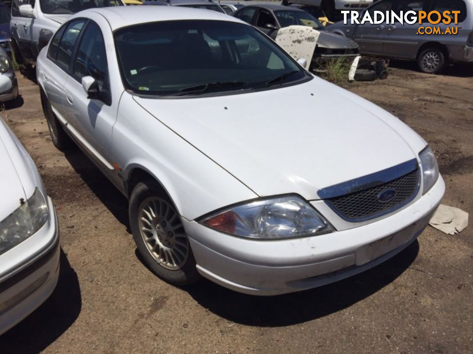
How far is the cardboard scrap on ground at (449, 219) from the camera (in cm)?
358.4
